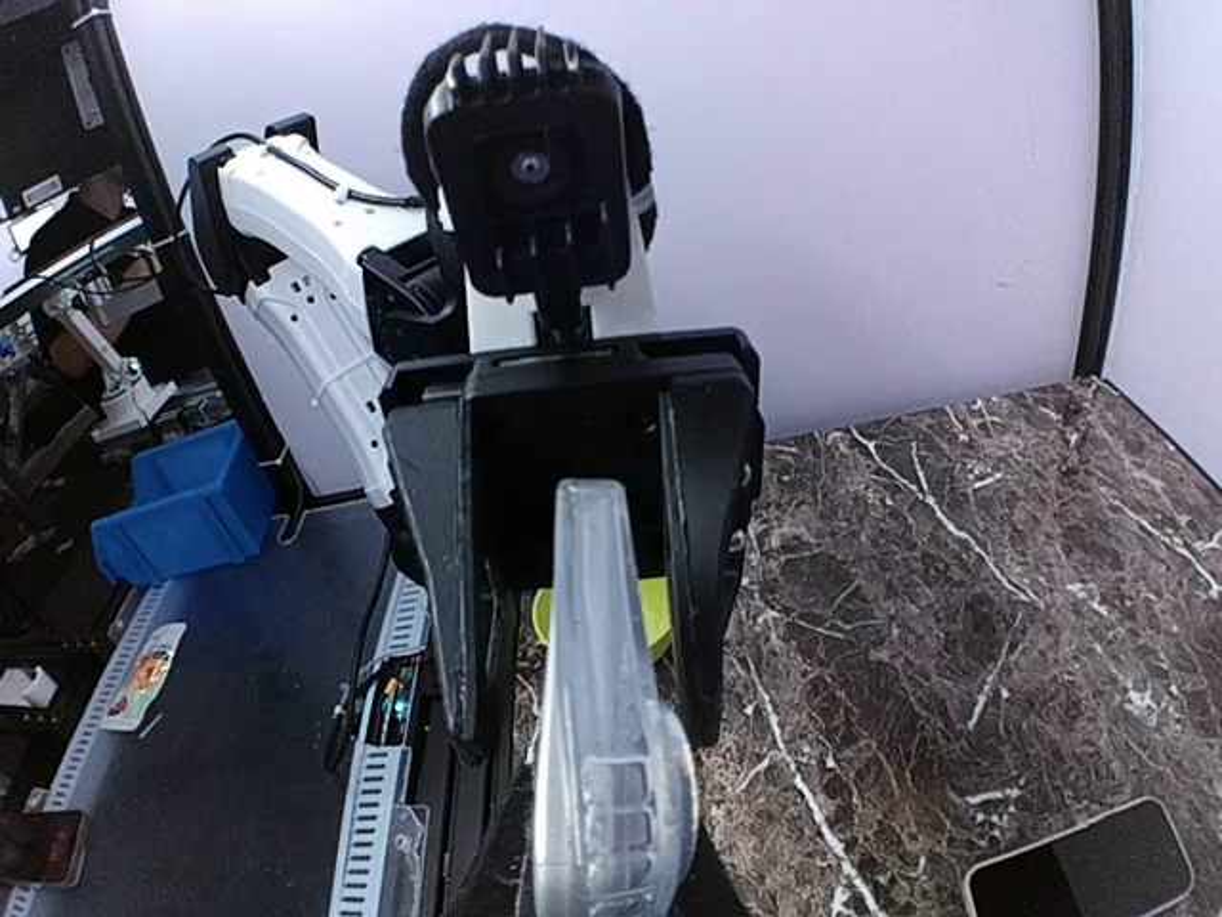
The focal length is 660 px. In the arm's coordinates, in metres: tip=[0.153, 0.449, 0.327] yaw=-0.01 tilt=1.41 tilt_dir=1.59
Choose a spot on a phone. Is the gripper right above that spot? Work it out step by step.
Phone: at (1089, 887)
Where the gripper would land: (595, 792)
Offset right in the image ≈ 0.238 m
Offset up in the image ≈ 0.014 m, after correcting for the viewing angle (in raw pixels, the point is below the landing spot)
Image right, in the arm's axes = (cos(yaw), sin(yaw)) = (cos(-0.01), sin(-0.01)) = (1.000, -0.010)
Image up, in the arm's axes = (-sin(yaw), cos(yaw)) = (0.010, 1.000)
Move = offset right × image right + offset up × image up = 0.238 × (1.000, -0.010) + 0.014 × (0.010, 1.000) = (0.238, 0.012) m
New position = tip + move = (0.153, 0.449) + (0.238, 0.012) = (0.391, 0.461) m
Length of the move = √(0.238² + 0.012²) = 0.238 m
Lined up (within 0.02 m)? 0.238 ≥ 0.02, so no
